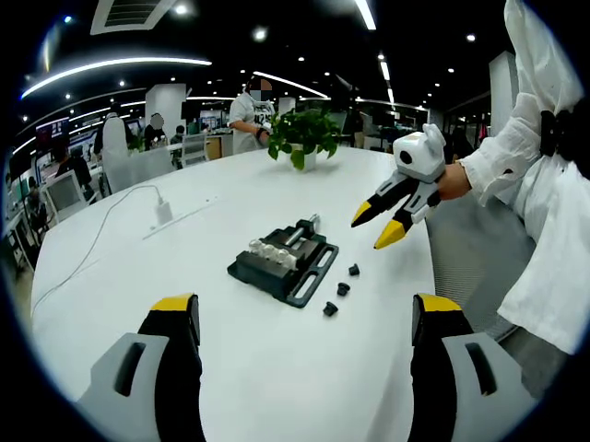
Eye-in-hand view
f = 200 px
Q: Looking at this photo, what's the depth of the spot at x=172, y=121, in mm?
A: 3834 millimetres.
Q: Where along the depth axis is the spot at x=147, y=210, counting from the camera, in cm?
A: 48.5 centimetres.
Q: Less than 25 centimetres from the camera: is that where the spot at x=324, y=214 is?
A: No.
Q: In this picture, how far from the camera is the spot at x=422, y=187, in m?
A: 0.253 metres.
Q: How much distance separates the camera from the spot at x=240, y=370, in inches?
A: 5.8 inches.
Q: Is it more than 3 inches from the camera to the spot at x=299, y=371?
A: Yes.
